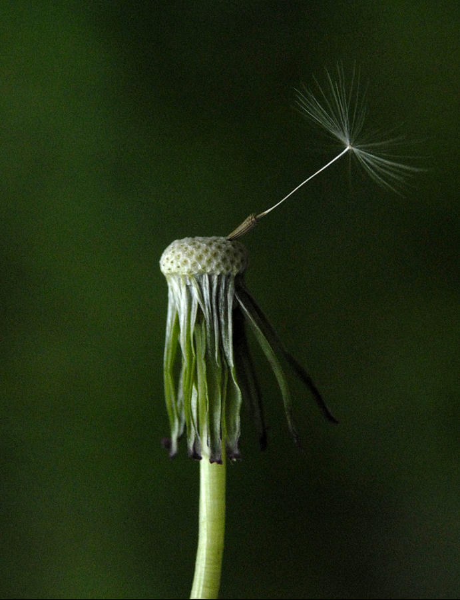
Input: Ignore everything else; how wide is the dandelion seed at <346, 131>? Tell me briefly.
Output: Maybe 12 mm.
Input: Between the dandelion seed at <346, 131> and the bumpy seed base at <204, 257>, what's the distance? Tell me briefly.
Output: That's roughly 18 mm.
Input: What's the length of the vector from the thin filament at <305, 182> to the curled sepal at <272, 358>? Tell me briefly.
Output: Close to 14 mm.
